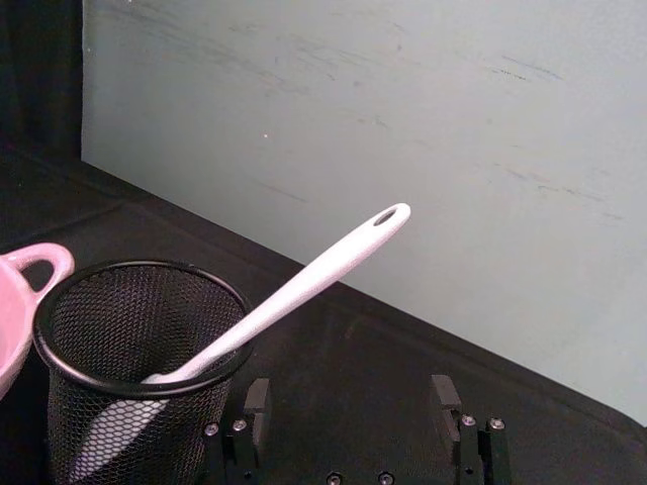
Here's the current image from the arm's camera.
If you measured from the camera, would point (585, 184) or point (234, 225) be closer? point (585, 184)
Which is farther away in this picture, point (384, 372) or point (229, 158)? point (229, 158)
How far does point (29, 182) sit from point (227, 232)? around 0.215 metres
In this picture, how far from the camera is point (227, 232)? around 0.445 metres
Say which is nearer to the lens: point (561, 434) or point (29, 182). point (561, 434)
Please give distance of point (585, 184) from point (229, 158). around 0.619 metres
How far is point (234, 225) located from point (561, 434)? around 0.664 metres
